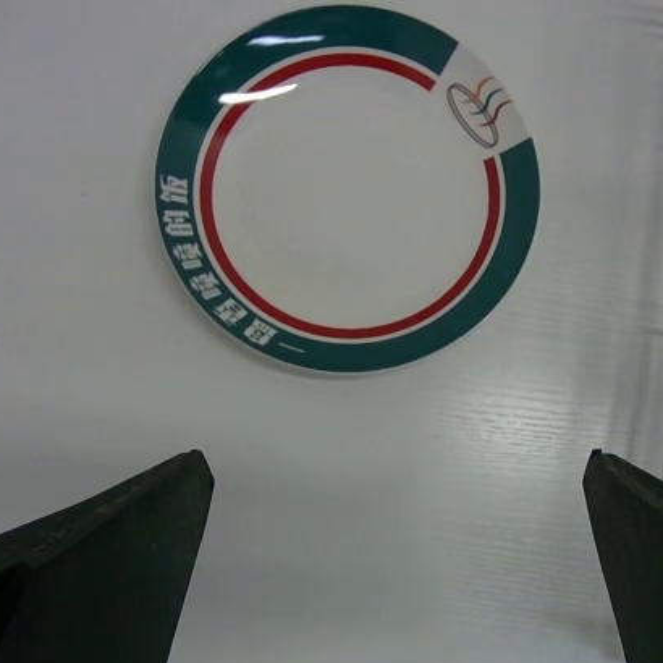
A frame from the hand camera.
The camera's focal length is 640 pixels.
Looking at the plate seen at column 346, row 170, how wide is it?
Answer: 19.8 centimetres
